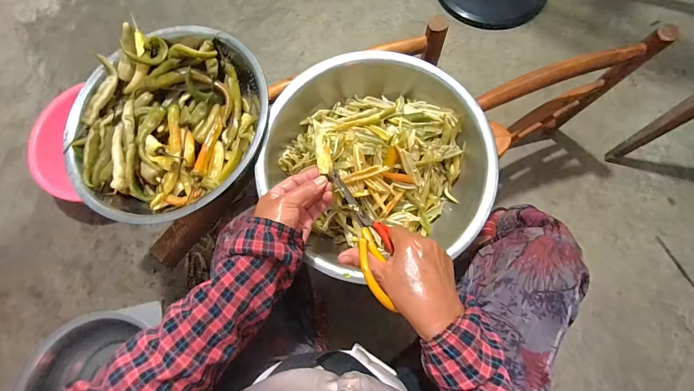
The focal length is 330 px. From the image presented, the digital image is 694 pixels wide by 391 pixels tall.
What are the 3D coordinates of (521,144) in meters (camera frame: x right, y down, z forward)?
(0.561, -0.165, 1.066)

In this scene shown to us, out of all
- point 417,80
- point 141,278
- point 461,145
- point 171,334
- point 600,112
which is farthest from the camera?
point 600,112

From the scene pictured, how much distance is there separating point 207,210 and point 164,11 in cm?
103.5

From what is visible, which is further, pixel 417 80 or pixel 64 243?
pixel 64 243

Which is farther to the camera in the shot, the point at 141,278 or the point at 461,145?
the point at 141,278

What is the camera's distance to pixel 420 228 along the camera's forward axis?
1.791 ft

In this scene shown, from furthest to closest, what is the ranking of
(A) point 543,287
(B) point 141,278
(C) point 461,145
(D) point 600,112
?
1. (D) point 600,112
2. (B) point 141,278
3. (C) point 461,145
4. (A) point 543,287

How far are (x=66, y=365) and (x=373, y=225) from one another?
2.244ft

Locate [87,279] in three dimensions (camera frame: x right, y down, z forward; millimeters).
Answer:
(-723, 235, 925)

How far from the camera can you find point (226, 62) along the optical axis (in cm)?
58.5

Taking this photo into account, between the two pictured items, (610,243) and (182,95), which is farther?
(610,243)

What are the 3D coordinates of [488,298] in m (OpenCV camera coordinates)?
(0.188, 0.136, 0.441)

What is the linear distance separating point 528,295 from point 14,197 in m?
1.404

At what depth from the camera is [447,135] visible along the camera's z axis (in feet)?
1.792

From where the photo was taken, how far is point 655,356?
2.763 ft

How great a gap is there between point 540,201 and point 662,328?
426mm

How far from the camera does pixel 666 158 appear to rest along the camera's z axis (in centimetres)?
96.3

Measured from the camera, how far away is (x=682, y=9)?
1134 mm

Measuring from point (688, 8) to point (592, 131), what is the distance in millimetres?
627

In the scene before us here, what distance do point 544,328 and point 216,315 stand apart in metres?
0.381

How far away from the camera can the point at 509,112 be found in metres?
1.116

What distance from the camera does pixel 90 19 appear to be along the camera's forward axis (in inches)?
48.78

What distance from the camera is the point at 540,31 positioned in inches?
45.23
